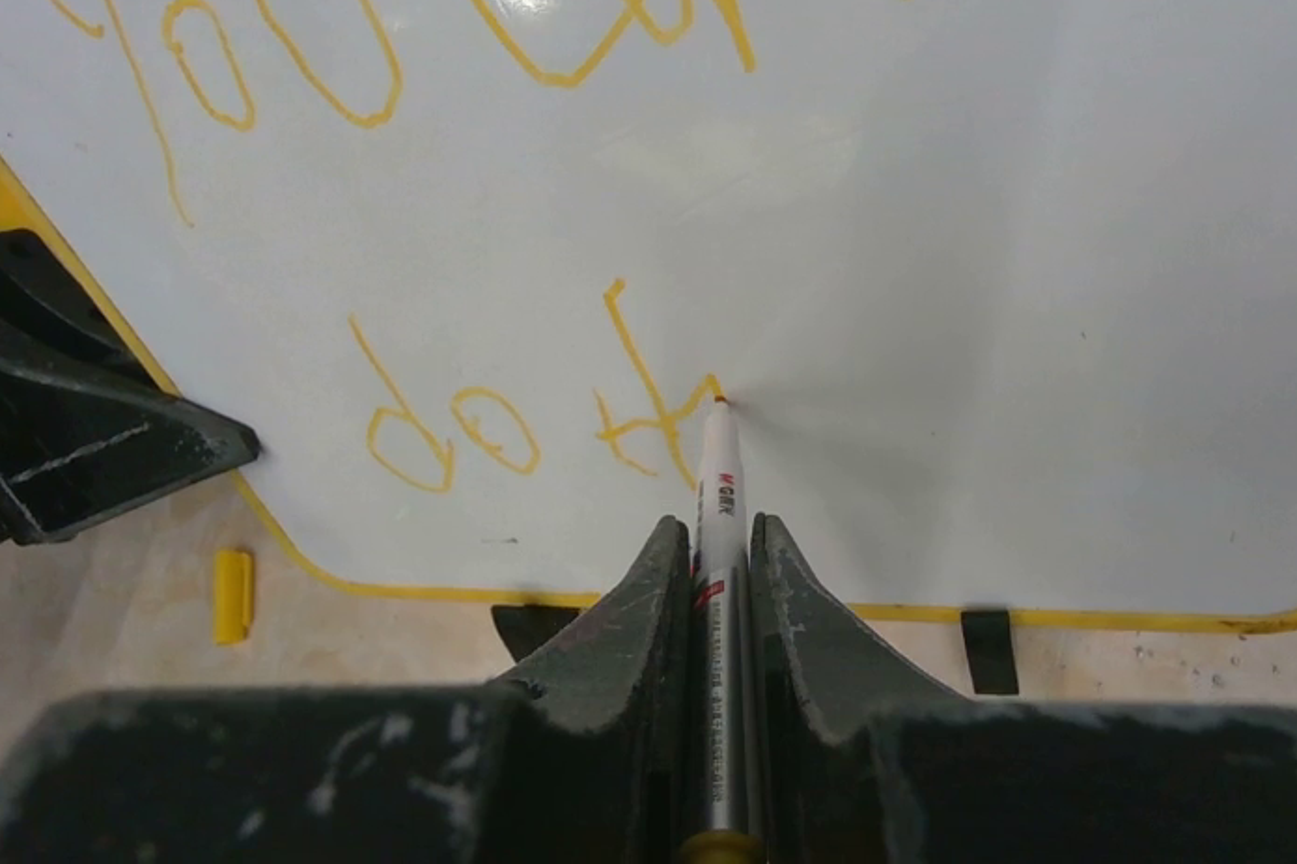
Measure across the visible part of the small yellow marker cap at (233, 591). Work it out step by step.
Physical size: about 4.0 cm
Edge pixels: (233, 551), (233, 642)
Apparent size = 642 - 551 = 91 px
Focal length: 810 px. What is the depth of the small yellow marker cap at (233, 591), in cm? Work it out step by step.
Distance from the camera = focal length * physical size / apparent size = 810 * 4.0 / 91 = 35.6 cm
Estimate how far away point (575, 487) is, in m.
0.24
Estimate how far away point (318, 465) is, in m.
0.27
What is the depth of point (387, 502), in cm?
27.4
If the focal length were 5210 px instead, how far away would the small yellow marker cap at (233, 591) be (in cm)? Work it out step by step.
Distance from the camera = focal length * physical size / apparent size = 5210 * 4.0 / 91 = 229.0 cm
